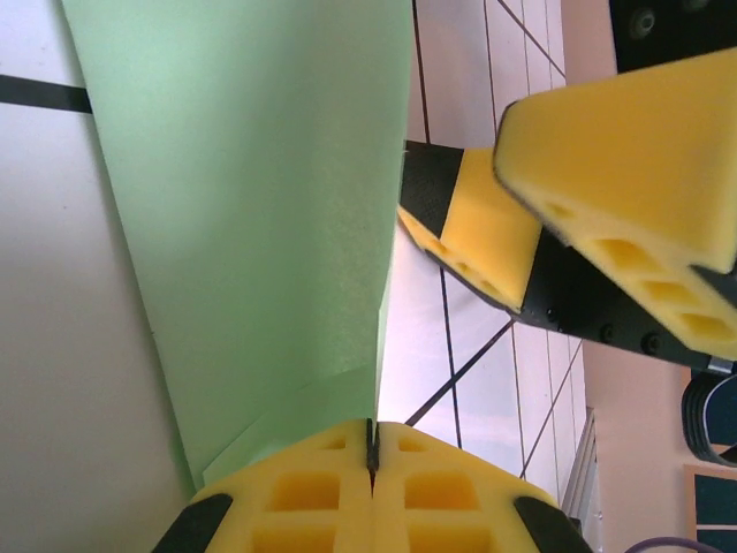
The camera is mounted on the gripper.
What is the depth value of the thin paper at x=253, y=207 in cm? 9.3 centimetres
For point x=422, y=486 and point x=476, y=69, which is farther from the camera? point x=476, y=69
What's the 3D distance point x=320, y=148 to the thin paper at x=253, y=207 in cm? 2.0 centimetres
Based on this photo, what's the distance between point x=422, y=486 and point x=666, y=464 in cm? 66.6 centimetres
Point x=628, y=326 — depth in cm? 13.8 centimetres
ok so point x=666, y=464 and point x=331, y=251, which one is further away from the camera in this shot point x=666, y=464
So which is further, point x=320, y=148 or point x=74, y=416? point x=320, y=148
